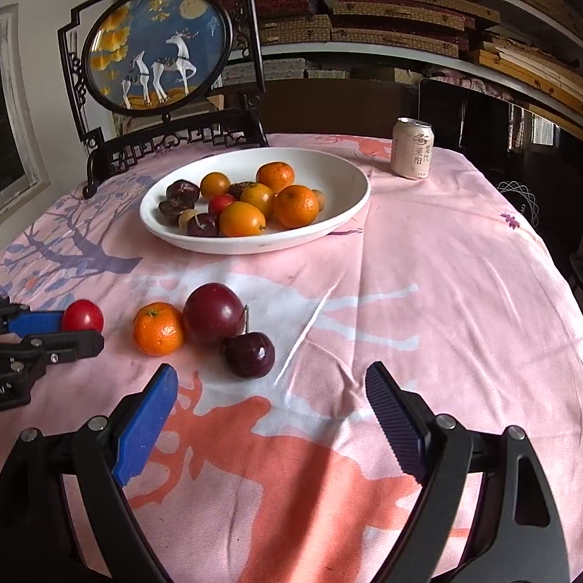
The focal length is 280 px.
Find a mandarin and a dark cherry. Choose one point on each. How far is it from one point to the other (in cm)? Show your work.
Mandarin: pixel (157, 328), depth ≈ 15.7 cm
Dark cherry: pixel (249, 354), depth ≈ 14.6 cm
Difference across the image ≈ 5.9 cm
Depth difference = 15.7 - 14.6 = 1.1 cm
Straight-line distance = sqrt(difference across the image^2 + depth difference^2) = sqrt(5.9^2 + 1.1^2) = 6.0 cm
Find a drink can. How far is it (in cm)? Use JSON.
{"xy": [412, 149], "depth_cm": 32.4}
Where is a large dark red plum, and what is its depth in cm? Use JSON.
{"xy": [213, 313], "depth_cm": 15.8}
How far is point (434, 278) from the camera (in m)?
0.20
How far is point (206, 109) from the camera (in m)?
1.05
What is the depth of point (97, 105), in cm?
99.2
